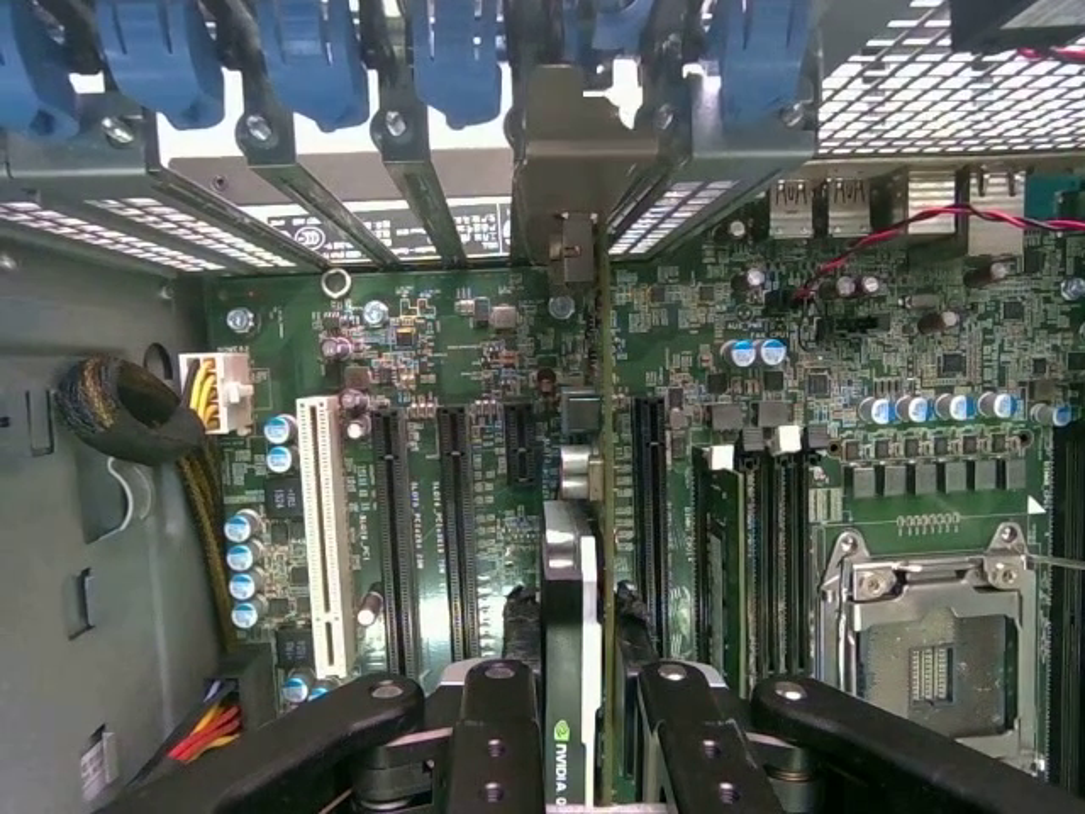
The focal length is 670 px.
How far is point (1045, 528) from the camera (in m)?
0.226
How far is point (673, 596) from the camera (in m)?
0.219
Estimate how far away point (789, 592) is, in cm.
22.0
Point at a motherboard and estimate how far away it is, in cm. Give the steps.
Position in the image: (834, 496)
Endpoints: (226, 497), (1054, 502)
Span in the image = √((1054 − 226)² + (502 − 497)²) = 828 px
True span ≈ 27.5 cm
Distance from the camera = focal length × true span / span in the image = 670 × 27.5 / 828 = 22.3 cm
